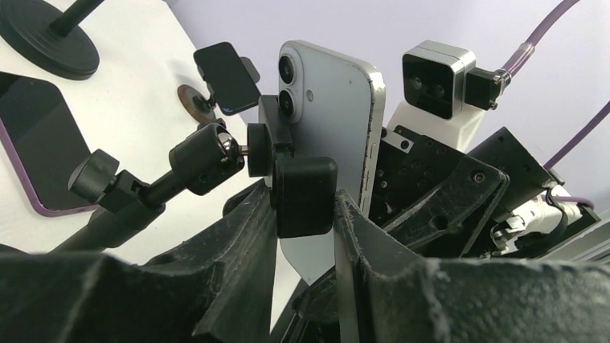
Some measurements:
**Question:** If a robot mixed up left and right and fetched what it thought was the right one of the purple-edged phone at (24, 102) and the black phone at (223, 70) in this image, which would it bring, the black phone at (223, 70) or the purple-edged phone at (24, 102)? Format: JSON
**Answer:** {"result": "the purple-edged phone"}

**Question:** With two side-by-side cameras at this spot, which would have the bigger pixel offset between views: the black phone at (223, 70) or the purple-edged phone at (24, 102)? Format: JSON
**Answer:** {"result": "the purple-edged phone"}

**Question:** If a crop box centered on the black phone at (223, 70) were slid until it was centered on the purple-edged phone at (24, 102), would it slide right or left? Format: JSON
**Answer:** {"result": "left"}

